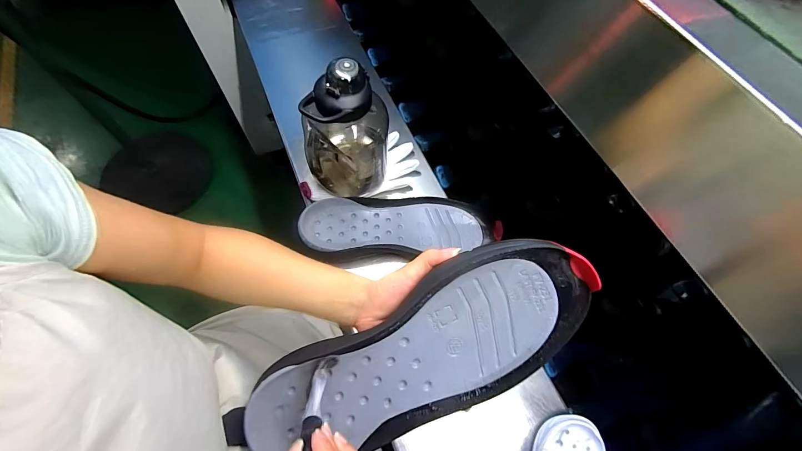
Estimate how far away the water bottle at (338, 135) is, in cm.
52.0
